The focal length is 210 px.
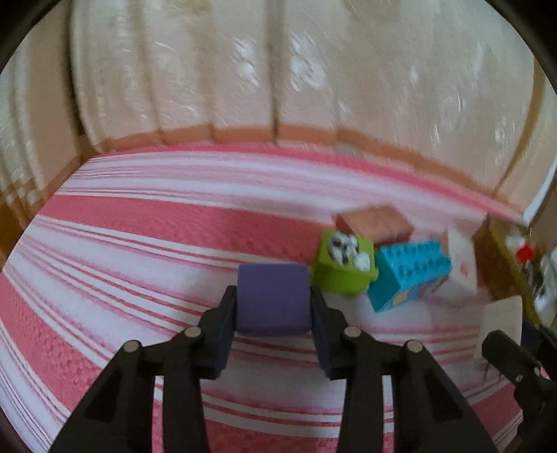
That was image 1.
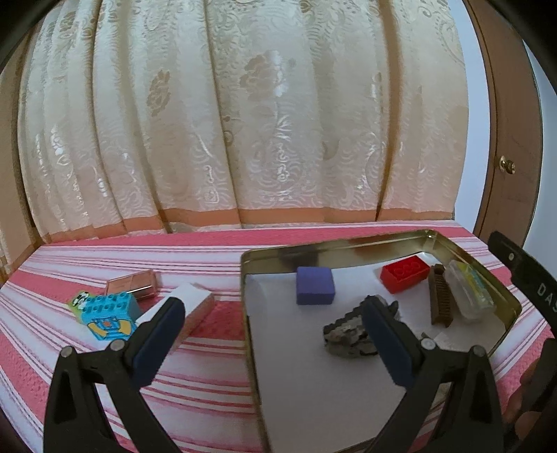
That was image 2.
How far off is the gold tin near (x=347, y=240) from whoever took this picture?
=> 25 cm
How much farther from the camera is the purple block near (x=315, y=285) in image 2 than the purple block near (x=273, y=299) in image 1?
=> 11 cm
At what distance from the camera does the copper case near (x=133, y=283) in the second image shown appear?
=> 22 cm
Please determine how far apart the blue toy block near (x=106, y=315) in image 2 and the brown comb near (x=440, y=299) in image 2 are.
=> 35 cm
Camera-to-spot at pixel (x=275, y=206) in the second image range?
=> 38 cm
